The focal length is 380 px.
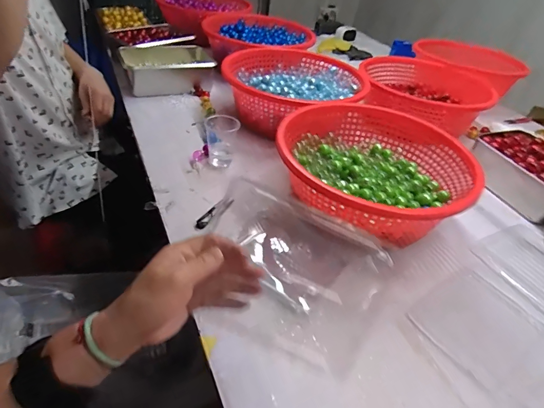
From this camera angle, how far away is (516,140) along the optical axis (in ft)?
2.777

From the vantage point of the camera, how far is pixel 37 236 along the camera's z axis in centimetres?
146.4

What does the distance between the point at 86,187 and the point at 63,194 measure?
55mm

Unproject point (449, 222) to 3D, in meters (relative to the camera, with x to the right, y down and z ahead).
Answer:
(0.330, 0.035, 0.697)

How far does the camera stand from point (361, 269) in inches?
23.35

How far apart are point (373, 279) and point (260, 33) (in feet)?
3.195

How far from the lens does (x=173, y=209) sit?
671mm

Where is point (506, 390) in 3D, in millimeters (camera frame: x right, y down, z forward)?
(302, 240, 482)

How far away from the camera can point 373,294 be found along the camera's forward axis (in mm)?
568

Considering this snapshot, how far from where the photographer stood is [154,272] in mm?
344

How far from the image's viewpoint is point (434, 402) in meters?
0.463

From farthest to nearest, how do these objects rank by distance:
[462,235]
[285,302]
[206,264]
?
[462,235] → [285,302] → [206,264]

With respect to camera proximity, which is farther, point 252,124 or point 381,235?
point 252,124

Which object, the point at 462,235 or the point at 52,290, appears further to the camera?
the point at 52,290

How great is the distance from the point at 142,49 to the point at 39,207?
19.96 inches

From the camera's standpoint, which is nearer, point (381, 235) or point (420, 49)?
point (381, 235)

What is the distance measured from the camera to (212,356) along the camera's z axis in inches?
18.54

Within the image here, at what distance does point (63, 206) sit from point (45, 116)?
22.1 cm

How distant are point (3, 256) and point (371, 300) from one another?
58.05 inches

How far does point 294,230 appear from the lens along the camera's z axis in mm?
697

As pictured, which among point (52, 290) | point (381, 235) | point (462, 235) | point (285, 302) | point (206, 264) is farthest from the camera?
point (52, 290)

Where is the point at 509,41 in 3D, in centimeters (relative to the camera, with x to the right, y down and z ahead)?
(128.1, -88.0, 202.7)

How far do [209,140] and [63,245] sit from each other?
3.313ft
